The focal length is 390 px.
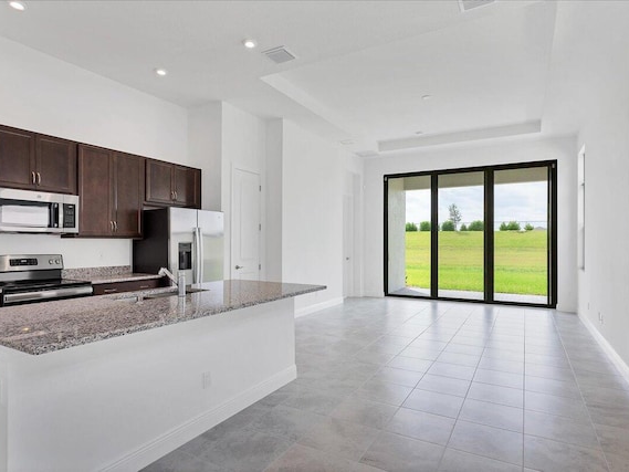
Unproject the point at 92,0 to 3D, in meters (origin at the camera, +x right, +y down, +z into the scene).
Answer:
(-1.66, -1.76, 2.98)

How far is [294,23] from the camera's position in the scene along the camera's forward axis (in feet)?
10.7

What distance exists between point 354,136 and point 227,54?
3417mm

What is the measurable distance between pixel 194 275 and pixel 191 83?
2216mm

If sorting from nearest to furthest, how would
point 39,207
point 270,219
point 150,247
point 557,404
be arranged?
1. point 557,404
2. point 39,207
3. point 150,247
4. point 270,219

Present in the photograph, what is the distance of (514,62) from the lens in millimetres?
4320

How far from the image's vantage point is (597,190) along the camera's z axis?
15.6 feet

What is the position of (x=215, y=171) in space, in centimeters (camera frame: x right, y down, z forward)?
(-130, -84, 518)

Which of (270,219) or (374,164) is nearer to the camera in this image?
(270,219)

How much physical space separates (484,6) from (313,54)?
1.55 meters

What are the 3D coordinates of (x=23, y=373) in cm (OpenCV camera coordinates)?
(-121, 57, 166)

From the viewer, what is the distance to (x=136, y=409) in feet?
7.05

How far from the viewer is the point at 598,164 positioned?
15.4 ft

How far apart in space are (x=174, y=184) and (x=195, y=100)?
3.71ft

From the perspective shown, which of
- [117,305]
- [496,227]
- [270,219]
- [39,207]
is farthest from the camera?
[496,227]

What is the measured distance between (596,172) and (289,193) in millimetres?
4102

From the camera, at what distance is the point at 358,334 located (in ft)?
16.8

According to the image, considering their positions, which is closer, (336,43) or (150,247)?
(336,43)

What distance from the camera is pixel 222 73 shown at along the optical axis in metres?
4.26

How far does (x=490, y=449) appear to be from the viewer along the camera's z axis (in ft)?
7.60

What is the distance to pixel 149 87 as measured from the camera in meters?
4.70

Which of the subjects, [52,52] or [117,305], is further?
[52,52]

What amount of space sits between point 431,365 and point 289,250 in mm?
2832
